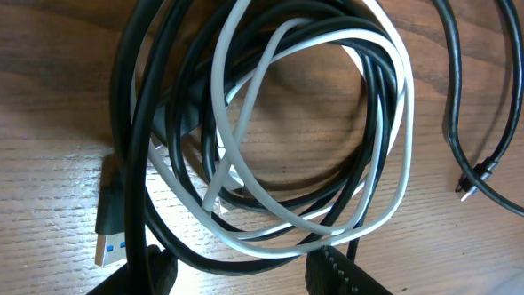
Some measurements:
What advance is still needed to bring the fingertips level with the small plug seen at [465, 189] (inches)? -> around 3.7in
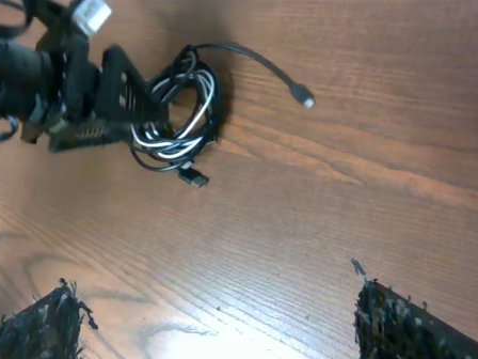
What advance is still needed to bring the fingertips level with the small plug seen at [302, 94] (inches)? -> around 11.4in
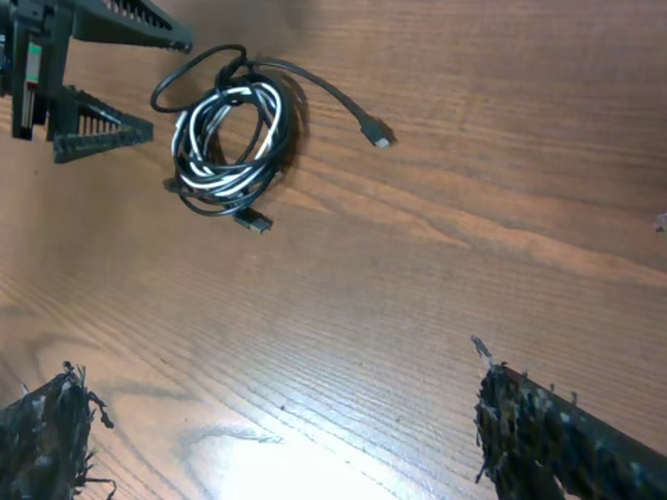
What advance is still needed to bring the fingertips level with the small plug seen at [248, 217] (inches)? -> around 11.5in
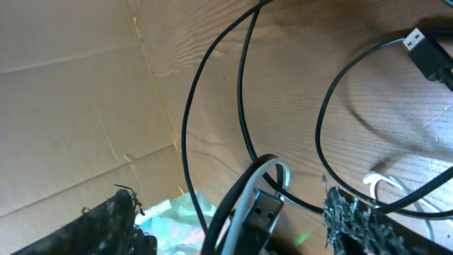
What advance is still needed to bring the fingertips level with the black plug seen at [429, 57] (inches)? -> around 3.7in
